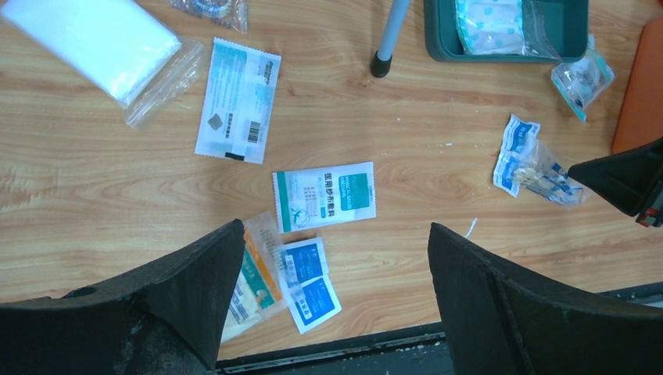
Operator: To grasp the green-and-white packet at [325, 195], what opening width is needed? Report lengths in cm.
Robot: About 5.8 cm, judging by the image.
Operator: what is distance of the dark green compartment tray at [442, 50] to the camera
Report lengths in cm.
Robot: The depth is 34.2 cm.
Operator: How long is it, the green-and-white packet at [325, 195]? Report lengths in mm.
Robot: 102 mm or so.
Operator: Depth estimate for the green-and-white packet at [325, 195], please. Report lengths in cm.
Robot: 33.9 cm from the camera.
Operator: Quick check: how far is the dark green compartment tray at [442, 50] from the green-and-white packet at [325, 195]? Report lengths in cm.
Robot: Around 19.0 cm.
